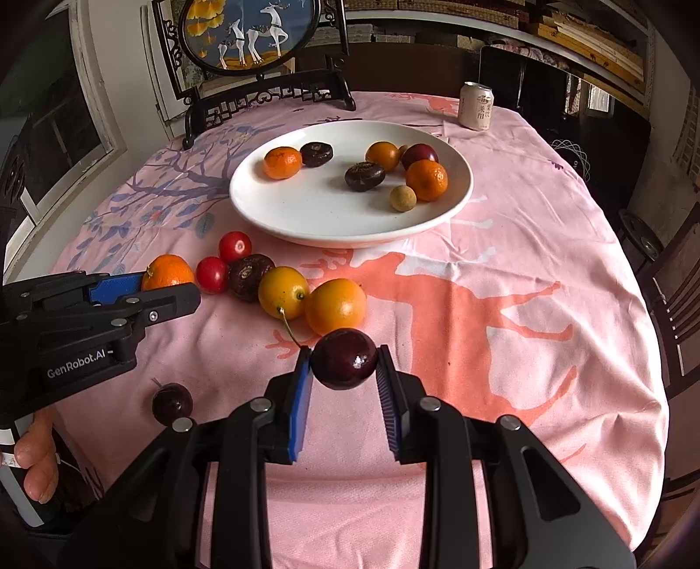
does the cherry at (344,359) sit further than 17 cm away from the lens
no

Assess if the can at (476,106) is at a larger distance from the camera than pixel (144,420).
yes

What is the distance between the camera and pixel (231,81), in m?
1.036 m

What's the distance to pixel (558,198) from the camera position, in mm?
252 mm

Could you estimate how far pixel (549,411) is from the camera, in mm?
126 mm

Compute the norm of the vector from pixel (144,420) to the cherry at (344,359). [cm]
16.6 cm

